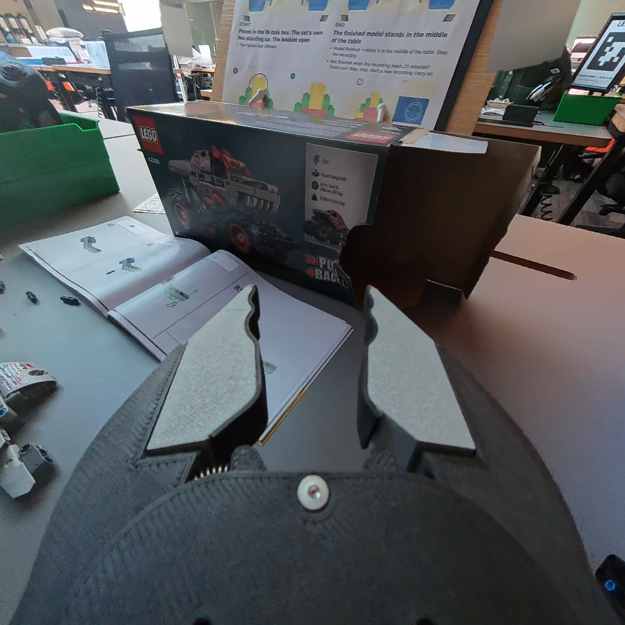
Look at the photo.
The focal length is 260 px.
(1) camera distance: point x=269, y=182 less than point x=11, y=547?
A. No
B. Yes
Solution: A
(2) From the camera, how far is point x=29, y=407?
A. 39.1 centimetres
B. 18.2 centimetres
C. 8.5 centimetres
Solution: B
(3) What is the direct line distance between point x=29, y=407 and point x=11, y=547?
A. 8.6 centimetres
B. 15.7 centimetres
C. 28.8 centimetres
Solution: A
(4) How far is point x=283, y=239 from point x=593, y=375?
A. 42.5 centimetres
B. 62.5 centimetres
C. 28.9 centimetres
Solution: C
(5) Kindly provide the distance between point x=528, y=403 and point x=269, y=182.
A. 14.0 centimetres
B. 26.8 centimetres
C. 3.8 centimetres
D. 7.3 centimetres
Solution: B
